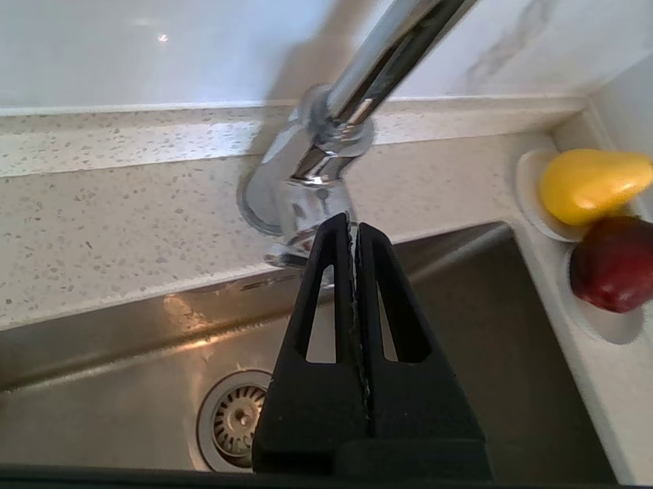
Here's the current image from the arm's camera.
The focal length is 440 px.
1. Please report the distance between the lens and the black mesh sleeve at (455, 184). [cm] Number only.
no black mesh sleeve visible
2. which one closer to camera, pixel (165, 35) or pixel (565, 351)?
pixel (165, 35)
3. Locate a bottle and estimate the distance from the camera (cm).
bottle not found
